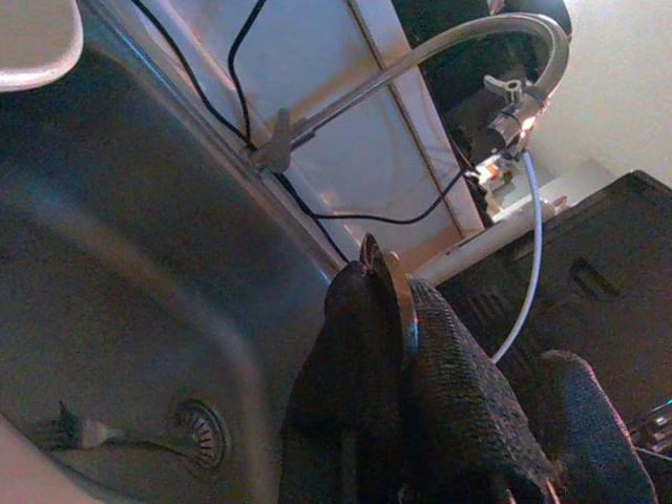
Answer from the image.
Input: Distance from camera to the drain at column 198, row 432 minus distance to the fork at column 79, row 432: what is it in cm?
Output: Around 13.2cm.
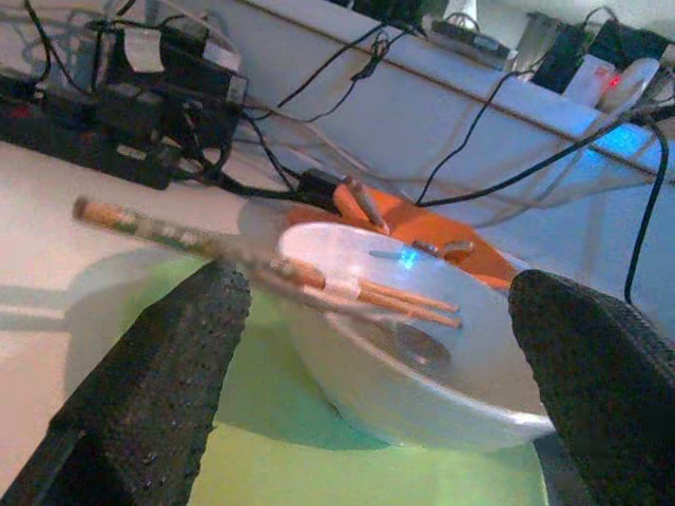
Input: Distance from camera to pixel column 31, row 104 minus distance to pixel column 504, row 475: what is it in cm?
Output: Around 14.8cm.
